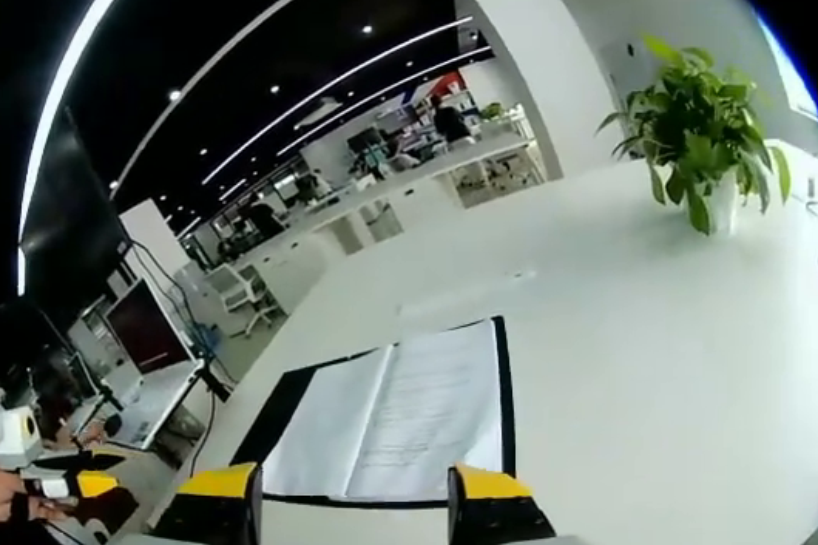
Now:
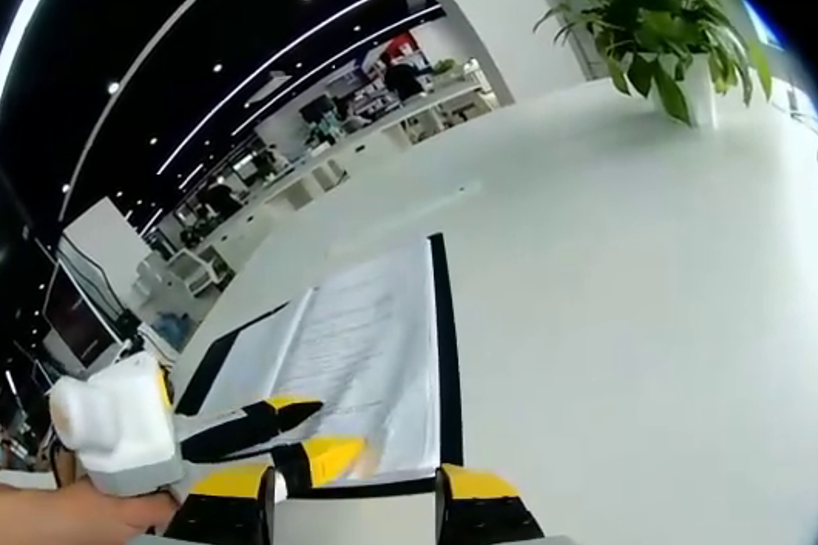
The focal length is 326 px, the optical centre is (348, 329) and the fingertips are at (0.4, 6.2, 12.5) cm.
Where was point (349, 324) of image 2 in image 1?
[433, 383]
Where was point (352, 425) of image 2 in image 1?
[440, 458]
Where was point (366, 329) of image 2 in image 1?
[448, 389]
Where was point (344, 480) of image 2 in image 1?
[431, 496]
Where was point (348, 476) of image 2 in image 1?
[435, 493]
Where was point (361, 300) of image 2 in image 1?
[441, 365]
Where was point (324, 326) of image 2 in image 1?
[411, 381]
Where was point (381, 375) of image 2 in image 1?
[463, 426]
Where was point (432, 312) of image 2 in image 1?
[499, 384]
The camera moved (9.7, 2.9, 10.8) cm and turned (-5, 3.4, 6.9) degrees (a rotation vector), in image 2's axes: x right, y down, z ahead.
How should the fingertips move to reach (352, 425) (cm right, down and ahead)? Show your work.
Same point in image 1: (440, 458)
Lens distortion: too large to triangulate
Depth by eye ≈ 24.1 cm
Right of the camera ≈ 0.3 cm
Down from the camera ≈ 7.3 cm
From the fingertips = (right, down, depth) - fingertips = (0.3, 7.3, 24.1) - (0.4, 6.2, 12.5) = (-0.1, 1.1, 11.6) cm
Between the fingers? no
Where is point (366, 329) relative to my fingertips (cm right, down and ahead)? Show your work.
Same point in image 1: (448, 389)
Lens distortion: too large to triangulate
Depth by eye ≈ 32.7 cm
Right of the camera = (x - centre x) * depth / focal length = (366 - 348) * 32.7 / 326 = 1.8 cm
Down from the camera = (y - centre y) * depth / focal length = (329 - 329) * 32.7 / 326 = 0.0 cm
From the fingertips = (right, down, depth) - fingertips = (1.8, 0.0, 32.7) - (0.4, 6.2, 12.5) = (1.4, -6.2, 20.2) cm
Between the fingers? no
